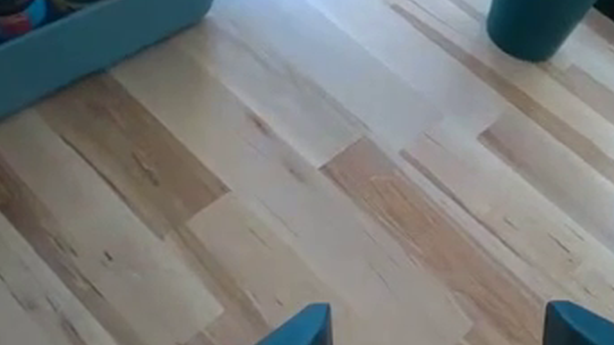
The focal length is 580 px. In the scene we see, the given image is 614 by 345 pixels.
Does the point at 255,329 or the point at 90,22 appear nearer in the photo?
the point at 255,329

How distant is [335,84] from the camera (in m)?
0.361

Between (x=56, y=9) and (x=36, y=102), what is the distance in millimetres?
50

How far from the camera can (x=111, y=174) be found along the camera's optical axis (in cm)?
31.0

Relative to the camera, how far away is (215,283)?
279 mm

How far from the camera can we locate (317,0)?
40.4 cm

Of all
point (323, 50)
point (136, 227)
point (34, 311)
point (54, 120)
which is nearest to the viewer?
point (34, 311)

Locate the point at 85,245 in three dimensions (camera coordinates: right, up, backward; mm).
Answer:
(-102, -35, -286)

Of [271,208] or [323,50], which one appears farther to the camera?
[323,50]

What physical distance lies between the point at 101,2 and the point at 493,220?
0.230 metres

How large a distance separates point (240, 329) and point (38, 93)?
0.162m

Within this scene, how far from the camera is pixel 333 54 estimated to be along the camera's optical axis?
37.6 cm

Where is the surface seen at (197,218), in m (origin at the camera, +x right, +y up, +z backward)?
(-0.053, -0.024, -0.299)

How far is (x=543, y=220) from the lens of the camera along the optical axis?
31.5cm

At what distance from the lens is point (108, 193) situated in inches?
11.93

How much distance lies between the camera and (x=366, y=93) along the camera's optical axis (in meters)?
0.359

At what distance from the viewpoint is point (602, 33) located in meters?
0.419

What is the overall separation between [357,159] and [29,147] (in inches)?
6.58

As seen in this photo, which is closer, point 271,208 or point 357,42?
point 271,208

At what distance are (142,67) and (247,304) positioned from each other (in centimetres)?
16.0

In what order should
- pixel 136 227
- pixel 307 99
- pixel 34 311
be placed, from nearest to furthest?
pixel 34 311 → pixel 136 227 → pixel 307 99

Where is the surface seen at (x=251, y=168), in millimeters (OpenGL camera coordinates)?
(-28, 1, -319)

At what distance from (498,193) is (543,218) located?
0.029 m
